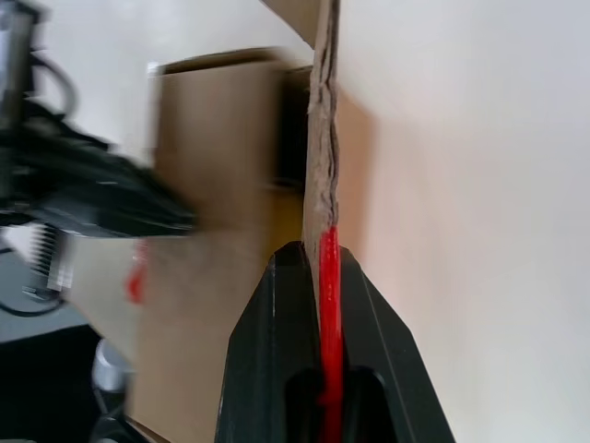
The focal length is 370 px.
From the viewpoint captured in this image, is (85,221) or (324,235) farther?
(85,221)

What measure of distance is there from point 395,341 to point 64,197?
0.413 feet

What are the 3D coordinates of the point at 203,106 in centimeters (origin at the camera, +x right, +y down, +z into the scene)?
(-3.1, -4.0, 13.1)

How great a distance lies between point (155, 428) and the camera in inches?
5.59

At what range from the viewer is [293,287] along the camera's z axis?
6.9 cm

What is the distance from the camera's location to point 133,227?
12.9 cm

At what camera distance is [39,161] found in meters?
0.134

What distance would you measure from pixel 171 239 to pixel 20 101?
0.252 ft

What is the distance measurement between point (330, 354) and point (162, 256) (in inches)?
4.16

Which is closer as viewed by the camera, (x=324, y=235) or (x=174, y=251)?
(x=324, y=235)

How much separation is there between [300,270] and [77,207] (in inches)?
3.89

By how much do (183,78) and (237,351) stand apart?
106 mm

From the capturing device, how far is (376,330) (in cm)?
6.3

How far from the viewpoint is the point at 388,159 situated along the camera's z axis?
184mm

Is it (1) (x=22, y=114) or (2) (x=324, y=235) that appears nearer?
(2) (x=324, y=235)

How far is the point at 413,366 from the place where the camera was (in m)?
0.059

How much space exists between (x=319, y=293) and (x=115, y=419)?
0.422 m

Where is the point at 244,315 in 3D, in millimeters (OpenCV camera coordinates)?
(-8, 18, 66)

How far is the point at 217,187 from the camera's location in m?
0.134

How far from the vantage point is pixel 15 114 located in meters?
0.134

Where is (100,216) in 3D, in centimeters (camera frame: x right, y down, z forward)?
(-6.7, 0.0, 12.9)
